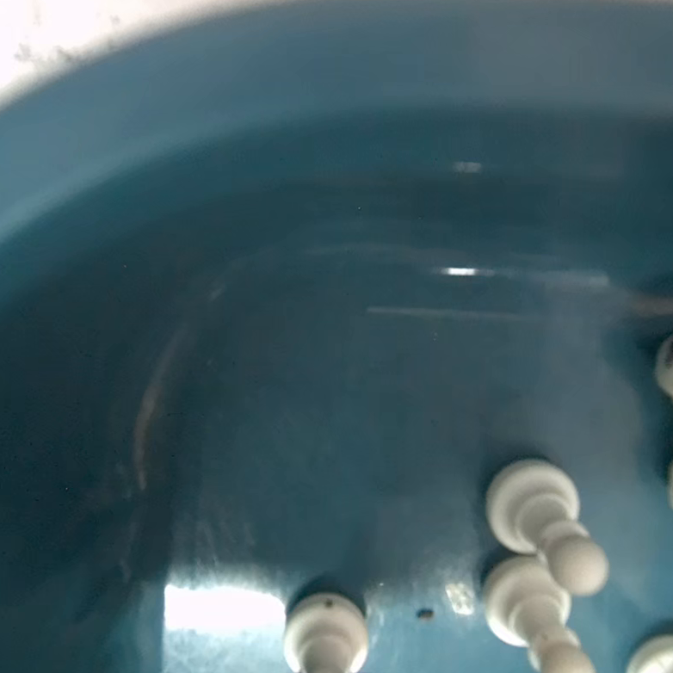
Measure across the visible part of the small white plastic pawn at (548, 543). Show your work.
Actual size ≈ 2.2 cm
Edges: (513, 463), (571, 593)
Apparent size = √((571 − 513)² + (593 − 463)²) = 142 px
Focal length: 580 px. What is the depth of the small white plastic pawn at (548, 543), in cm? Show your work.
Distance = focal length × actual size / apparent size = 580 × 2.2 / 142 = 9.0 cm
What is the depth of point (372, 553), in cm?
10.8
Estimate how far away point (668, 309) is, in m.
0.097
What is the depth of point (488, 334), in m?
0.097
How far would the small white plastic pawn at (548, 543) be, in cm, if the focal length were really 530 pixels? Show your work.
Distance = focal length × actual size / apparent size = 530 × 2.2 / 142 = 8.2 cm
